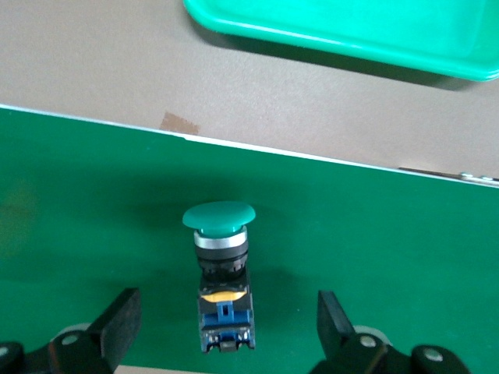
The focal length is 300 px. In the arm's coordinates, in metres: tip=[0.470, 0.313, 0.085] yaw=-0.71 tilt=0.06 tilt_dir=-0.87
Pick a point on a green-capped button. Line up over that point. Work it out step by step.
Green-capped button: at (221, 273)
Spot straight below the gripper: (231, 298)
Gap right in the picture ≈ -0.004 m
Gap up in the picture ≈ 0.019 m
Picture right, in the arm's axes = (cos(yaw), sin(yaw)) = (cos(-0.71), sin(-0.71)) = (0.758, -0.652)
Picture up, in the arm's axes = (-sin(yaw), cos(yaw)) = (0.652, 0.758)
Move = gap right × picture right + gap up × picture up = -0.004 × (0.758, -0.652) + 0.019 × (0.652, 0.758) = (0.009, 0.017) m
Target = tip + move = (0.470, 0.313) + (0.009, 0.017) = (0.479, 0.330) m
Length of the move = √(0.009² + 0.017²) = 0.019 m
Lined up before moving (within 0.02 m)? 0.019 < 0.02, so yes
